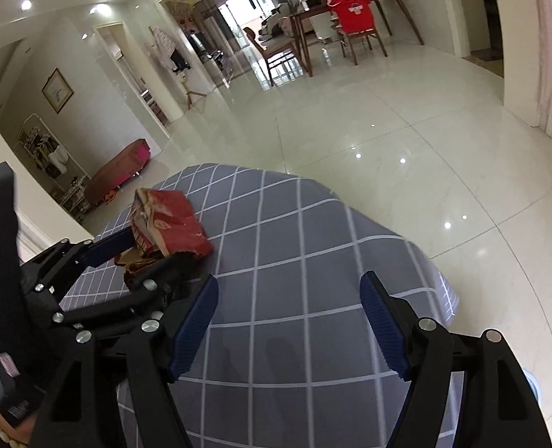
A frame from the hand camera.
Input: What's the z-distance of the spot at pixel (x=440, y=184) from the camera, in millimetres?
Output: 914 millimetres
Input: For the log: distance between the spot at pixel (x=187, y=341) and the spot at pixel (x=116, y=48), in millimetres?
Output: 4325 millimetres
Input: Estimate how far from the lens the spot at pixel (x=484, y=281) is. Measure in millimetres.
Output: 607 millimetres
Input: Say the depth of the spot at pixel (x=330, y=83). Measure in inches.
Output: 79.7 inches
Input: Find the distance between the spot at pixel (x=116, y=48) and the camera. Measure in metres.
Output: 2.464 metres
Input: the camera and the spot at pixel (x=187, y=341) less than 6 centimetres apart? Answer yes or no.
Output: no
